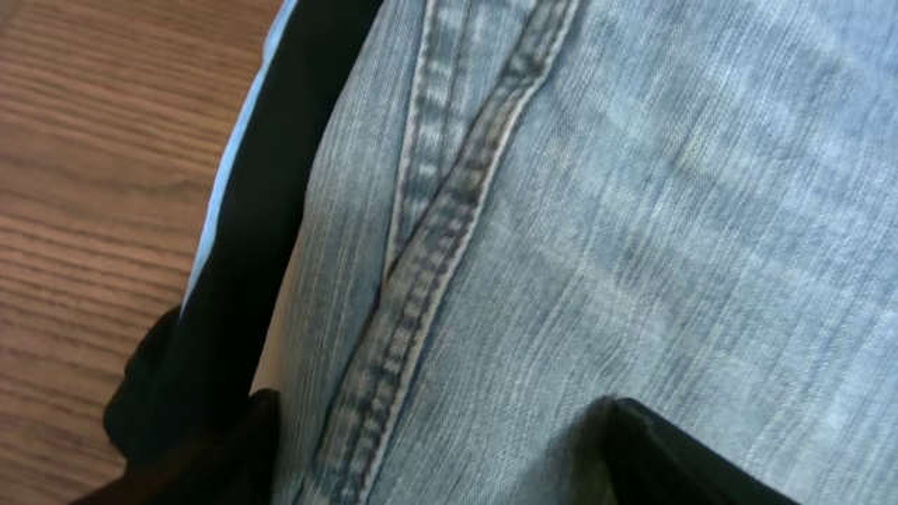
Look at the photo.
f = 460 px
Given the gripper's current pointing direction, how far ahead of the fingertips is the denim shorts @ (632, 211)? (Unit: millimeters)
12
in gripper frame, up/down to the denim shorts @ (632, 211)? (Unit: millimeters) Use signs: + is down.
-41
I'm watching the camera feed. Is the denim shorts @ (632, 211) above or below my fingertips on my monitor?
above
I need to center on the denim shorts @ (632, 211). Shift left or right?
right
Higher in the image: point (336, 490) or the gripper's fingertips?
the gripper's fingertips
